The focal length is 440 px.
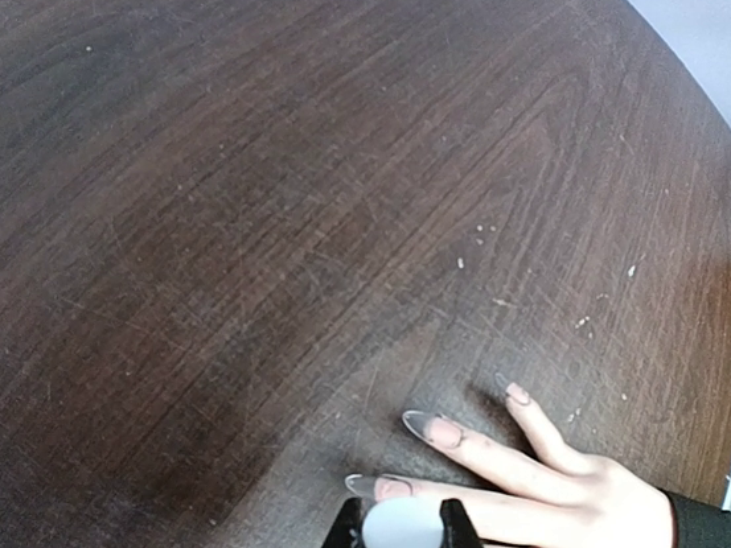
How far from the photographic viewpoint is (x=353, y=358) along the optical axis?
15.9 centimetres

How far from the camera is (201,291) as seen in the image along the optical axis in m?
0.147

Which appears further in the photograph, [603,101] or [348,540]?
[603,101]

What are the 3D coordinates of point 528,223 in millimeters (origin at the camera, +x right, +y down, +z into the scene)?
(80, -25, 209)

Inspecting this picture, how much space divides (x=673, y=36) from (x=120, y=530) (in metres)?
0.634

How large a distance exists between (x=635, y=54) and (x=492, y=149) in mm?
267

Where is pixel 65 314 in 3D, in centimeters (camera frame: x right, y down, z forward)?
(-10.1, 1.3, 12.7)

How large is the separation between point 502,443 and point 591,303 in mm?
92

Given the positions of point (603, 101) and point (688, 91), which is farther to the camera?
point (688, 91)

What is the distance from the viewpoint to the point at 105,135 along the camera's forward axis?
148mm

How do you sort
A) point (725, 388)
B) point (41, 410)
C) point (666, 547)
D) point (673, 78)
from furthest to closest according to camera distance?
point (673, 78) → point (725, 388) → point (666, 547) → point (41, 410)

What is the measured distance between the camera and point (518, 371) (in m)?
0.182

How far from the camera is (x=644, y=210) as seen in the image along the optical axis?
0.255 m

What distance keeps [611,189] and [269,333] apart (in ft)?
0.729

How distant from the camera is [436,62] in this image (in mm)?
220

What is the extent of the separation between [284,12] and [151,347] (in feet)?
0.551

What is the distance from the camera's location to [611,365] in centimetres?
20.4

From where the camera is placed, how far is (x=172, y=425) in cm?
13.0

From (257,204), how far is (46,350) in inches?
3.65

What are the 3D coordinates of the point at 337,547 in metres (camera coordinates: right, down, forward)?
(-0.006, 0.049, 0.069)

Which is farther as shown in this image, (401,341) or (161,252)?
(401,341)

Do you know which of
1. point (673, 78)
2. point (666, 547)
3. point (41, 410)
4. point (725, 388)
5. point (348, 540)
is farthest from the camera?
point (673, 78)

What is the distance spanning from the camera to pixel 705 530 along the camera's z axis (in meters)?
0.150
